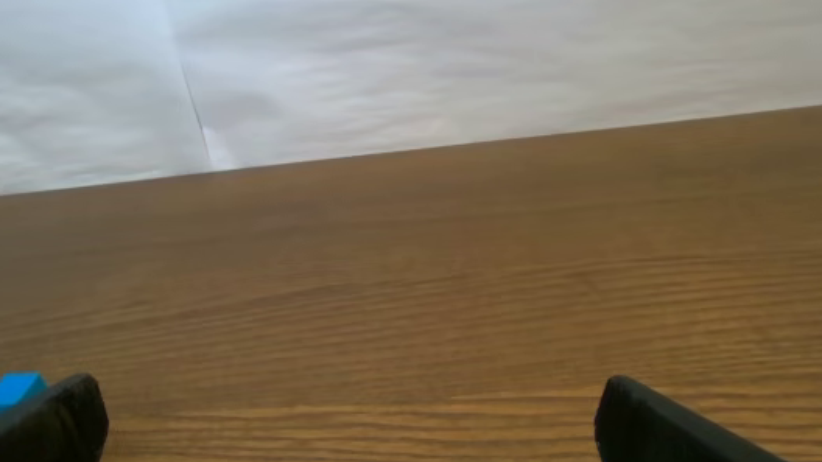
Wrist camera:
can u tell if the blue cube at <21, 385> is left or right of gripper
I'm going with left.
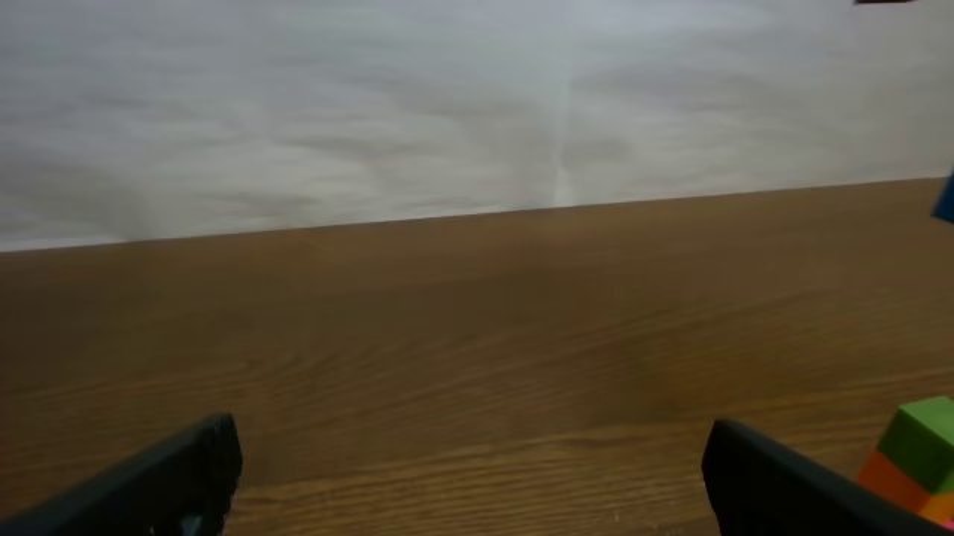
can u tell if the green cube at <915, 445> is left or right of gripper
I'm going with right.
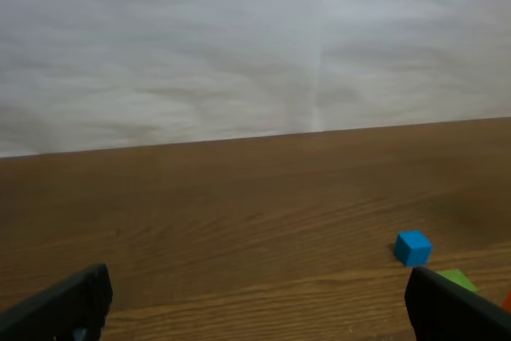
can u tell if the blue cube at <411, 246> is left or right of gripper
I'm going with right.
